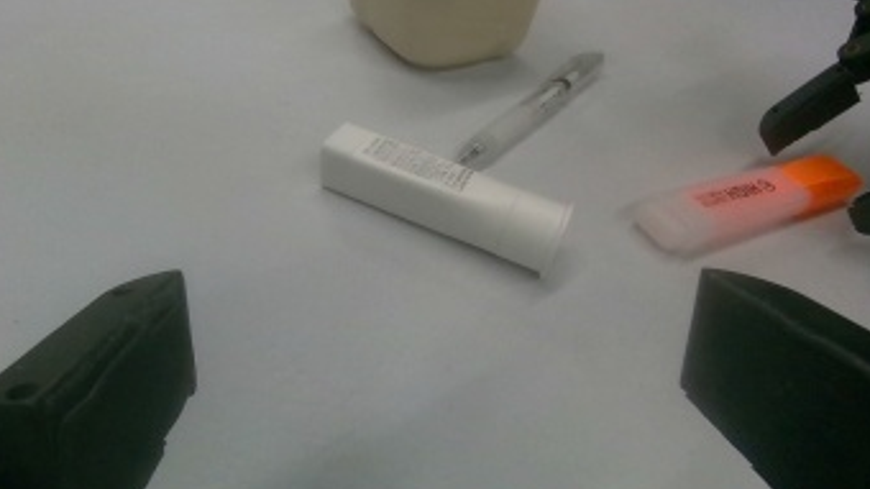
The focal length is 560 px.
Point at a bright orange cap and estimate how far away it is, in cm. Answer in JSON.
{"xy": [820, 172], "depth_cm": 24.0}
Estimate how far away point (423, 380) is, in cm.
16.0
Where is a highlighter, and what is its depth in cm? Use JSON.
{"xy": [710, 213], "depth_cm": 21.4}
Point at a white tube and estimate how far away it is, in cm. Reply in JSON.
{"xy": [377, 170], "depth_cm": 19.3}
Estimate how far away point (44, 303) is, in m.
0.160
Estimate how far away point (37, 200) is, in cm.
18.6
